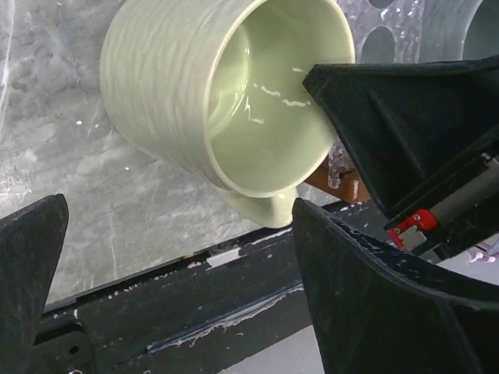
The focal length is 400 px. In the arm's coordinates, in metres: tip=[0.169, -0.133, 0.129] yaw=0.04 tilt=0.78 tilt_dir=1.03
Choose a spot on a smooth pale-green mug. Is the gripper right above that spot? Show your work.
Smooth pale-green mug: pixel (218, 39)
Where the gripper would land: (91, 142)
Offset right in the image ≈ 0.017 m
Offset up in the image ≈ 0.059 m
Image right, in the arm's axes = (cos(yaw), sin(yaw)) = (cos(0.04), sin(0.04)) = (0.999, 0.040)
Image up, in the arm's axes = (-sin(yaw), cos(yaw)) = (-0.040, 0.999)
Move = offset right * image right + offset up * image up = 0.017 * (0.999, 0.040) + 0.059 * (-0.040, 0.999) = (0.015, 0.060) m
New position = tip + move = (0.169, -0.133) + (0.015, 0.060) = (0.184, -0.073) m
Length of the move = sqrt(0.015^2 + 0.060^2) = 0.062 m
Lined up (within 0.02 m)? 0.062 >= 0.02, so no
